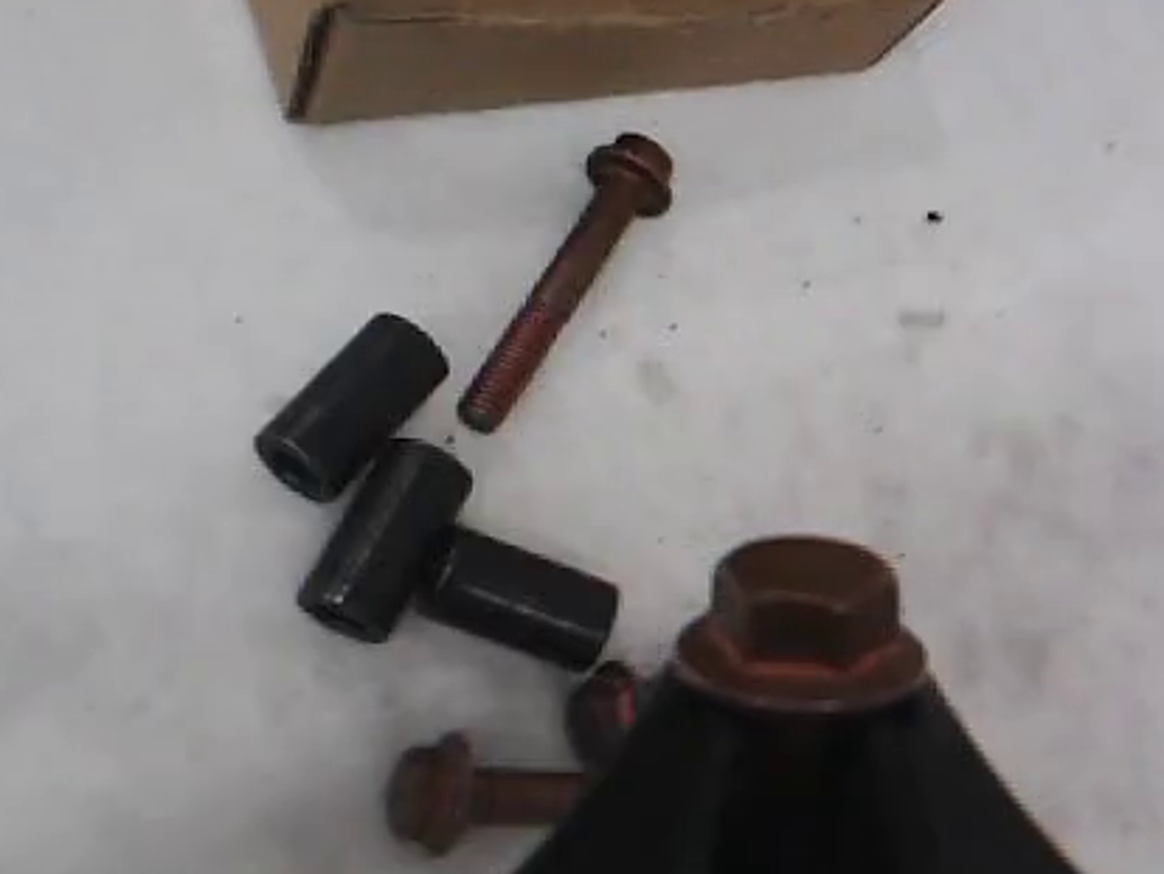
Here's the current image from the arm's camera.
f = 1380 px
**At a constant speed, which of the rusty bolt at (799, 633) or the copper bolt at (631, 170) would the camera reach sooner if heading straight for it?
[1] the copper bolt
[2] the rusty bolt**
2

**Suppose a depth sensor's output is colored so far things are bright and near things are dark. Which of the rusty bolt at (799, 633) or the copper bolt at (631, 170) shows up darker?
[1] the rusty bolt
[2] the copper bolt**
1

